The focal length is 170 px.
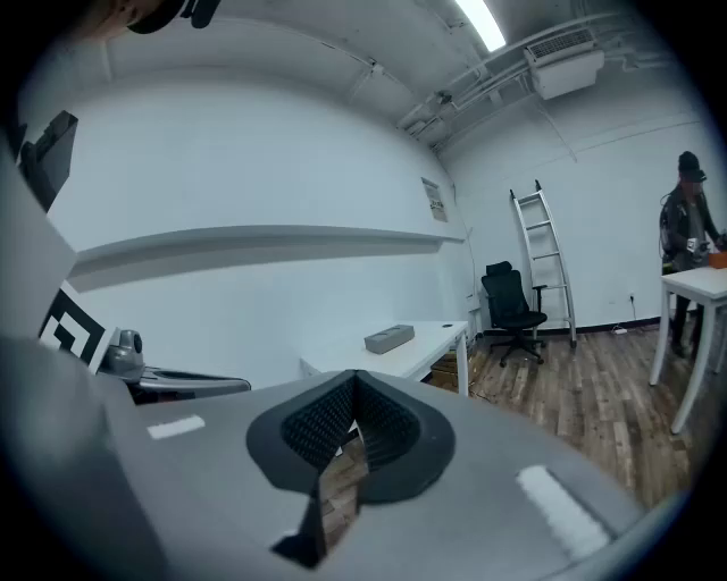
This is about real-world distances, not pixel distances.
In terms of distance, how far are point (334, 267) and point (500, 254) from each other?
236.4 cm

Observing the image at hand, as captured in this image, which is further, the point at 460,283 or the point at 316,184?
the point at 460,283

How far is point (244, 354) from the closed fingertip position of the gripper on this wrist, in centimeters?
96.9

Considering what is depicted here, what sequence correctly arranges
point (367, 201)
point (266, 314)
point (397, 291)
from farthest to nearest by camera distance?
point (397, 291), point (367, 201), point (266, 314)

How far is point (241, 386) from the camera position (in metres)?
0.135

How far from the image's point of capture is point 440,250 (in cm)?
204.7

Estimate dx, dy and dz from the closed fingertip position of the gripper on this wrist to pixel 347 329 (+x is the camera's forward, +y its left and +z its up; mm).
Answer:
(1065, 85, -247)

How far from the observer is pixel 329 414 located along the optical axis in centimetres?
7.9

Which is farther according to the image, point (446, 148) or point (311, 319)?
point (446, 148)

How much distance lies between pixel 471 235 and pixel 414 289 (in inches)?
62.35

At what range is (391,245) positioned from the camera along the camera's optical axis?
1.574 meters

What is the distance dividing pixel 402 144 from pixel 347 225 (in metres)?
1.702

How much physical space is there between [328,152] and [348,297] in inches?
44.42

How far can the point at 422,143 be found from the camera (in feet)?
7.169

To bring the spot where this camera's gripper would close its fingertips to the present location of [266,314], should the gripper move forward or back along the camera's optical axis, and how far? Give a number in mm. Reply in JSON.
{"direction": "forward", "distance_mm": 783}

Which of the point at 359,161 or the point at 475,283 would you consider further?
the point at 475,283

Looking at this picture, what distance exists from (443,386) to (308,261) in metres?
1.652

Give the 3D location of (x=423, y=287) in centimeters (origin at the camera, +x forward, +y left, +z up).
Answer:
(176.6, -67.3, -1.0)

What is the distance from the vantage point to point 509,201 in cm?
178.9

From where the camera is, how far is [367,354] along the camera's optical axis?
0.796m

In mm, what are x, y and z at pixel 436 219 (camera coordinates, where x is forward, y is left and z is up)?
(1927, -943, 829)

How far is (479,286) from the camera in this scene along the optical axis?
2.323 meters

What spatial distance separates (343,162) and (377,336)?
1.294 m

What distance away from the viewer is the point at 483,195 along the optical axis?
205.4 cm

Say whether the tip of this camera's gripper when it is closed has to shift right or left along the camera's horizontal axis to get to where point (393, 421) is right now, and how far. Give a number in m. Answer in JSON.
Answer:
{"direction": "right", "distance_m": 0.023}

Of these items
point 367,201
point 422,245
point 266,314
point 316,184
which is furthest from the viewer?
point 422,245

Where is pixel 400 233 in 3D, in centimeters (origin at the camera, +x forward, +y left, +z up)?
(147.5, -36.1, 48.1)
